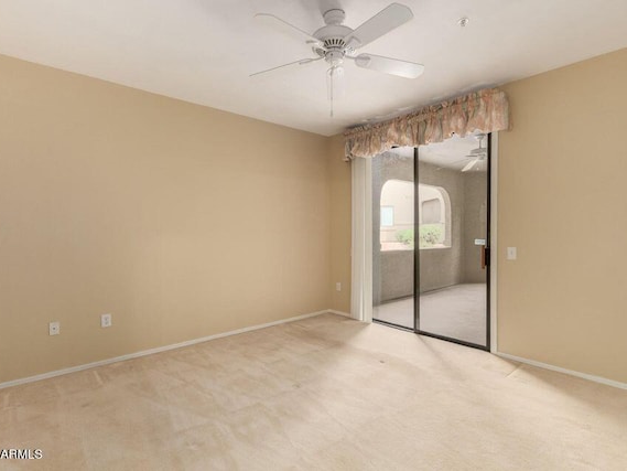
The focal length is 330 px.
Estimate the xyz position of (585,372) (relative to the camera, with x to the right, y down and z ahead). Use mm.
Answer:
(2244, 1126, 2693)

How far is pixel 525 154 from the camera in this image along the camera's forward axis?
302 centimetres

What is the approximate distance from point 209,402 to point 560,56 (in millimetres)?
3804

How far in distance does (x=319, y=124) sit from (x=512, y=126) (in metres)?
2.26

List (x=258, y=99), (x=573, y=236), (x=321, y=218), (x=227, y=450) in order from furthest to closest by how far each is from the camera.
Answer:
(x=321, y=218), (x=258, y=99), (x=573, y=236), (x=227, y=450)

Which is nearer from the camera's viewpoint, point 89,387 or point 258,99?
point 89,387

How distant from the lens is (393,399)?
2.41 meters

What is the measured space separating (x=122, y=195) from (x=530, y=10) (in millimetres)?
3542

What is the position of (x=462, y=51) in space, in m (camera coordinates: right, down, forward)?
(1.15, -1.42, 2.54)

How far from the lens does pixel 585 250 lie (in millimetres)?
2702

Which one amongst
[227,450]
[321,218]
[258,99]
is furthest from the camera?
[321,218]

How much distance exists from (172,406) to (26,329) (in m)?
1.46

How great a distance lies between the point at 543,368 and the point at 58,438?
3669 mm

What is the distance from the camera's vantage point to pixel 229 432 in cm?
204

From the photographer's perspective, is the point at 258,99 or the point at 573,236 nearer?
the point at 573,236

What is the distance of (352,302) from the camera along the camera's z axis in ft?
15.1

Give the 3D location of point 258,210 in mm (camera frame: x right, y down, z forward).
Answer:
(-693, -320, 4179)

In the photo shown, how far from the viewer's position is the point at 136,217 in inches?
129

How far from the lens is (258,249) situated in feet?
13.7

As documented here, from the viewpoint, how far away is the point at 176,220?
3.52m

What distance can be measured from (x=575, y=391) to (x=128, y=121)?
4.47m

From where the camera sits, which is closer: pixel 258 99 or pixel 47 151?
pixel 47 151

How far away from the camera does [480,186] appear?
3401 millimetres
